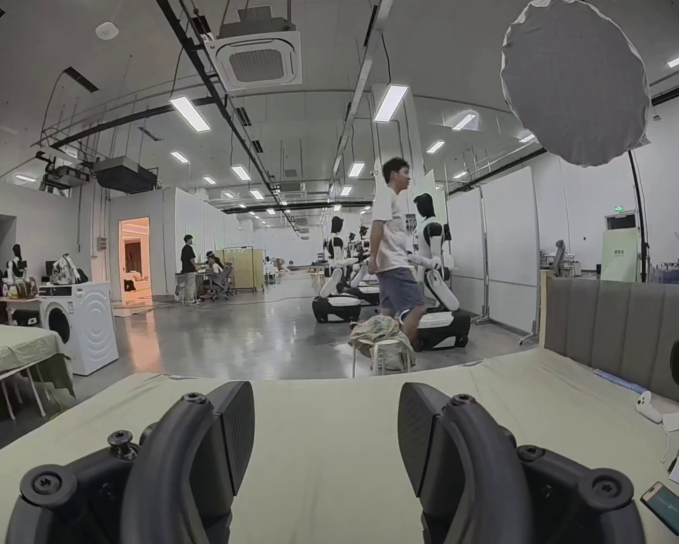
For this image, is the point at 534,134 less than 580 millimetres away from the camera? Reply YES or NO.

NO

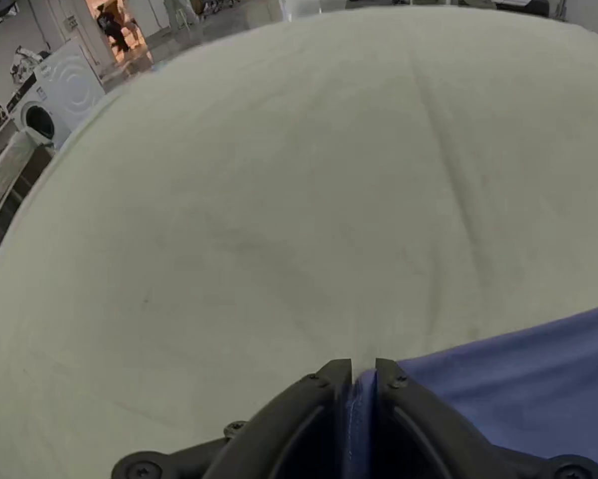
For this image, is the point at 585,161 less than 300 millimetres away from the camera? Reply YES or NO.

YES

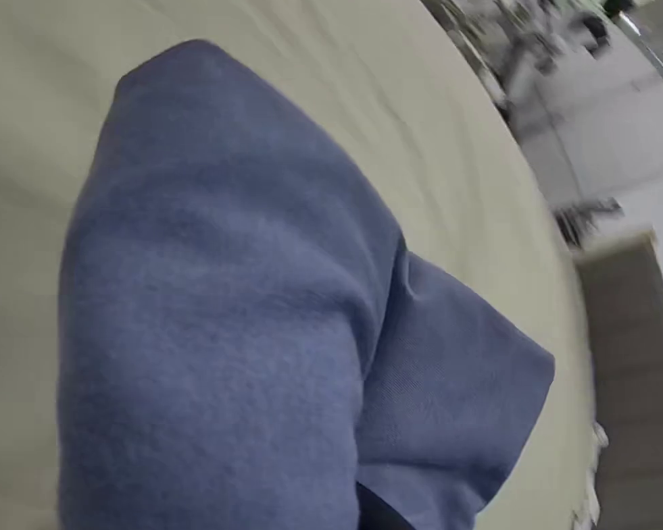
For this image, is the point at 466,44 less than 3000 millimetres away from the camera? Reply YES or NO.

YES

